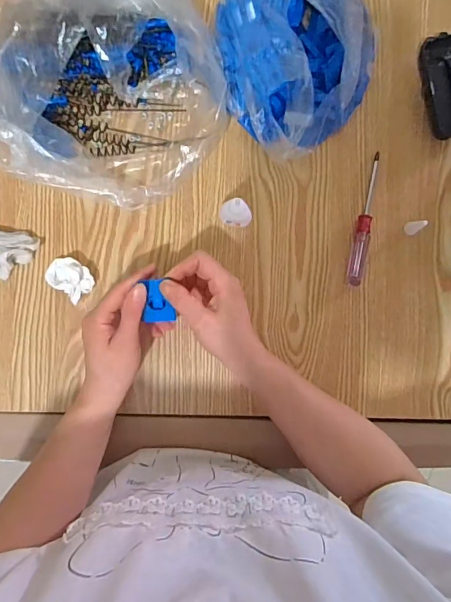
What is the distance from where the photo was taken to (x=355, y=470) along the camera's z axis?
1.355ft

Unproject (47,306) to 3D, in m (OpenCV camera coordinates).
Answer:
(-0.197, 0.006, 0.460)

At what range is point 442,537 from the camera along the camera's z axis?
0.318 meters

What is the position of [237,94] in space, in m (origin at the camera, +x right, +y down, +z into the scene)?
(0.013, -0.223, 0.449)

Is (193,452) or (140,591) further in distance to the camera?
(193,452)

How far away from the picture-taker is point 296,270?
18.48 inches

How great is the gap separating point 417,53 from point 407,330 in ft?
1.035

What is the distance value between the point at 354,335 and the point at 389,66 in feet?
1.019

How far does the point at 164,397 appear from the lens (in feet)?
1.515

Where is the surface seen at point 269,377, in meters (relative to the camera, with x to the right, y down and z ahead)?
(0.043, 0.073, 0.397)

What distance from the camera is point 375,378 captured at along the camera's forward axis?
0.471 metres

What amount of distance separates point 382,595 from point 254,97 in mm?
452

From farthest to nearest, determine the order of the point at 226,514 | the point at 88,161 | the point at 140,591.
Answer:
1. the point at 88,161
2. the point at 226,514
3. the point at 140,591

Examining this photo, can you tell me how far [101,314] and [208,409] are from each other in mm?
167

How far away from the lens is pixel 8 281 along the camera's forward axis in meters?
0.455

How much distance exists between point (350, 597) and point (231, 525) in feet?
0.338

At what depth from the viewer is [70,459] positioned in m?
0.393

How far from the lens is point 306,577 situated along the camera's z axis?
0.287 metres

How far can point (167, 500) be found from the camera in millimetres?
364

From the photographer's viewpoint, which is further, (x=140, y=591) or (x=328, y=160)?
(x=328, y=160)

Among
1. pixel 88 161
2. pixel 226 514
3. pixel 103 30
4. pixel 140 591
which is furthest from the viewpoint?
pixel 88 161

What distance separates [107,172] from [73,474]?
12.42 inches

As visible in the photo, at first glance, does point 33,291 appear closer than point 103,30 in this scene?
No
